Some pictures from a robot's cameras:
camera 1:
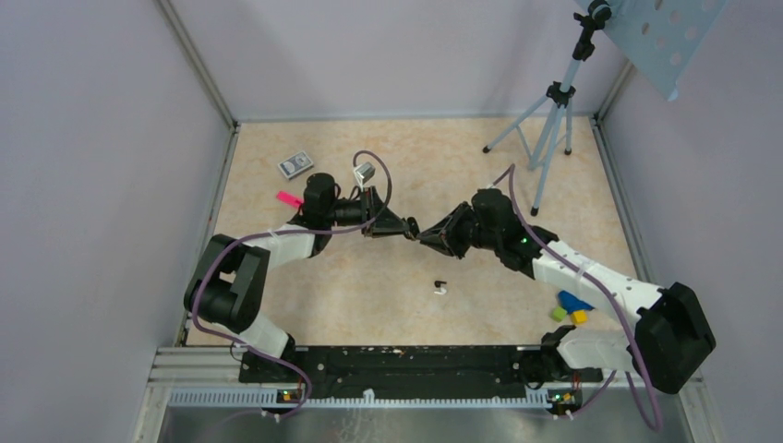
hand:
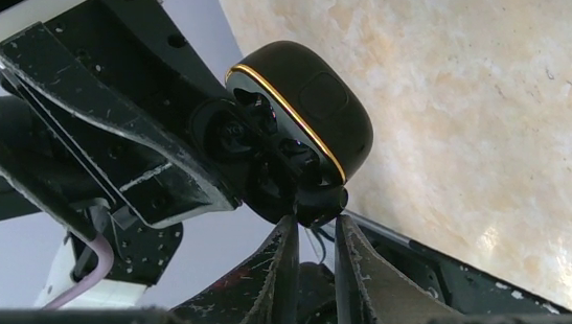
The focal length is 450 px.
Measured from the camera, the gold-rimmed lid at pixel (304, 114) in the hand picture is 14.1cm away.
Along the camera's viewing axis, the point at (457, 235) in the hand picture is 39.4cm out.
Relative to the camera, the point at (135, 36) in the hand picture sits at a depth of 20.6cm.
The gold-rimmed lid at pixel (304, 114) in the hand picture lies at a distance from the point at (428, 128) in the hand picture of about 24.1cm.
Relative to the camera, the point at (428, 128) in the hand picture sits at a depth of 35.6cm.
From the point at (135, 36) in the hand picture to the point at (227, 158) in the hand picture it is 8.2cm.
